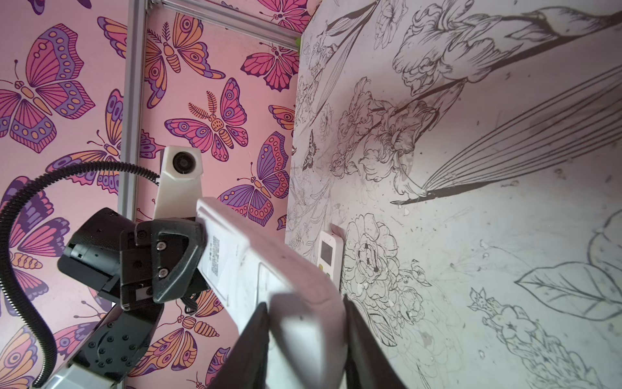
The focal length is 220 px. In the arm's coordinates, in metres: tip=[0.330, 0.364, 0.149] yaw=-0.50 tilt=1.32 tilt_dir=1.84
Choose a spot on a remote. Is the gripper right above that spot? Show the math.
Remote: pixel (242, 265)
Spot straight below the gripper: (502, 295)
Gap right in the image ≈ -0.025 m
Gap up in the image ≈ 0.018 m
Image right, in the arm's axes = (cos(yaw), sin(yaw)) = (cos(-0.50), sin(-0.50)) = (0.878, -0.479)
Image up, in the arm's axes = (-sin(yaw), cos(yaw)) = (0.479, 0.878)
Move = gap right * image right + gap up * image up = -0.025 * (0.878, -0.479) + 0.018 * (0.479, 0.878) = (-0.013, 0.028) m
New position = tip + move = (0.330, 0.364) + (-0.013, 0.028) = (0.317, 0.392) m
Length of the move = sqrt((-0.013)^2 + 0.028^2) = 0.031 m
Lined up (within 0.02 m)? 0.031 >= 0.02, so no
